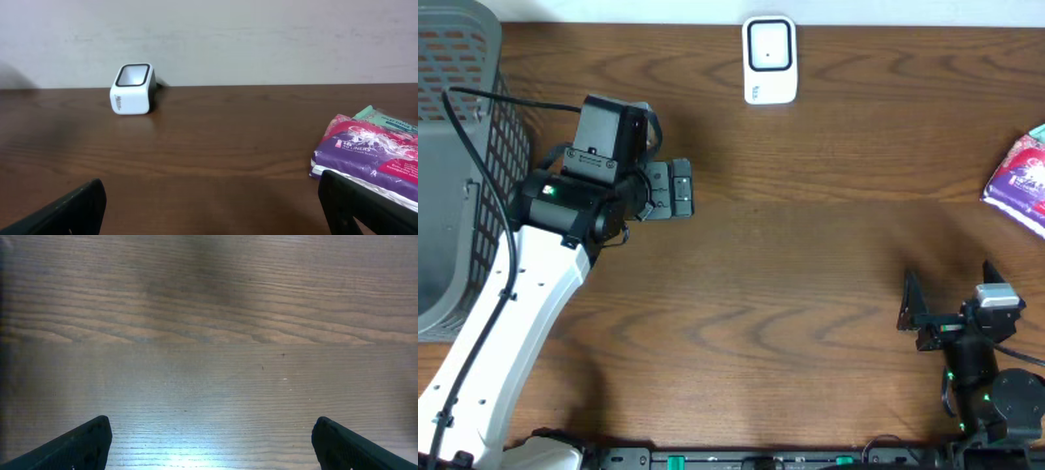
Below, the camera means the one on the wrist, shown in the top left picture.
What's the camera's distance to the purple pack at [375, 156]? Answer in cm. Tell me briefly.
The depth is 26 centimeters.
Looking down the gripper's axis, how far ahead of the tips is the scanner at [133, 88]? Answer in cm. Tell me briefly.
About 38 centimeters along the axis.
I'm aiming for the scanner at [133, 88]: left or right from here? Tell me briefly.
left
